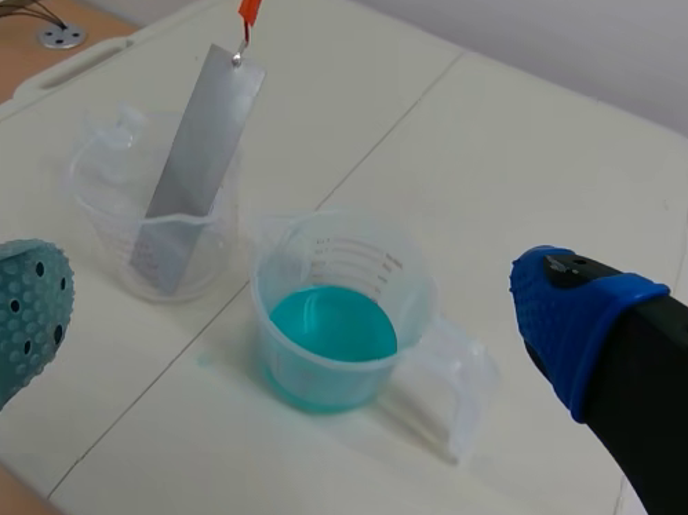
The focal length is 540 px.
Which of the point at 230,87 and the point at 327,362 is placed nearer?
the point at 327,362

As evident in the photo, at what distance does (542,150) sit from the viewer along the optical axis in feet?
1.647

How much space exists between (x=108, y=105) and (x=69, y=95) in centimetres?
3.4

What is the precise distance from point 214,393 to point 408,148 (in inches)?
10.85

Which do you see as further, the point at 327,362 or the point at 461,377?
the point at 461,377

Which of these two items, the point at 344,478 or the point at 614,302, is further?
the point at 344,478

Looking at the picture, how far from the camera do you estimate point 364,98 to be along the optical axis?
0.518 metres

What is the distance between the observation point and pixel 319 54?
0.553 meters

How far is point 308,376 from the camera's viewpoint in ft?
0.866

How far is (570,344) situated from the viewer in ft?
0.314

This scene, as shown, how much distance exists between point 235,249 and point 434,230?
0.155 m

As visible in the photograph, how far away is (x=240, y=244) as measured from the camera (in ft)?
1.270

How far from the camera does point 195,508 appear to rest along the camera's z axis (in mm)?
276

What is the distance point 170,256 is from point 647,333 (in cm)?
27.1

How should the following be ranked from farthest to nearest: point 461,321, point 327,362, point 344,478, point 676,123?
point 676,123 → point 461,321 → point 344,478 → point 327,362

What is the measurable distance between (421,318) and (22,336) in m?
0.217

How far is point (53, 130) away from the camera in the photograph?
0.431m

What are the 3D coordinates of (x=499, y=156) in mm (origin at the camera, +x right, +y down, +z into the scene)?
(141, -92, 489)

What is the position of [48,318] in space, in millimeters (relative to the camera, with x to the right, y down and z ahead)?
(-56, 12, 101)

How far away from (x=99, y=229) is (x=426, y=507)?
0.236m

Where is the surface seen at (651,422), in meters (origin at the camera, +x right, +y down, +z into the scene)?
(0.045, 0.024, 0.078)

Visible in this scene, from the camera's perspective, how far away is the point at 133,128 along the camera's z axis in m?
0.329

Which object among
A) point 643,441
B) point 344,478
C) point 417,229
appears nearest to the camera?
point 643,441
